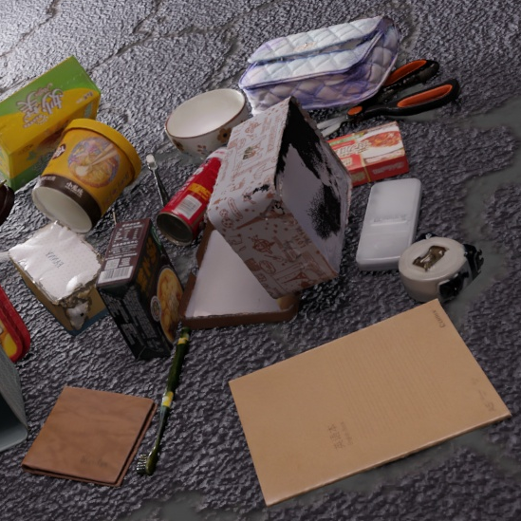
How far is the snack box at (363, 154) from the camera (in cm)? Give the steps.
Opposite edges: (330, 147), (399, 128)
True size: about 8.5 cm
Size in the image = sqrt((399 - 330)^2 + (147 - 128)^2) = 72 px
Focal length: about 870 px
Distance from the camera = focal length * true size / size in the image = 870 * 8.5 / 72 = 102.7 cm
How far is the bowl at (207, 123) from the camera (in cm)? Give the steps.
Opposite edges: (173, 143), (244, 95)
True size: about 11.6 cm
Size in the image = sqrt((244 - 173)^2 + (143 - 95)^2) = 86 px
Distance from the camera = focal length * true size / size in the image = 870 * 11.6 / 86 = 117.3 cm
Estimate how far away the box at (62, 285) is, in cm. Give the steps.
Opposite edges: (37, 231), (96, 320)
True size: about 13.1 cm
Size in the image = sqrt((96 - 37)^2 + (320 - 231)^2) = 107 px
Distance from the camera = focal length * true size / size in the image = 870 * 13.1 / 107 = 106.5 cm
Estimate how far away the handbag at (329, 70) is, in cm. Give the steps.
Opposite edges: (238, 86), (399, 50)
True size: about 22.0 cm
Size in the image = sqrt((399 - 238)^2 + (86 - 50)^2) = 165 px
Distance from the camera = focal length * true size / size in the image = 870 * 22.0 / 165 = 116.0 cm
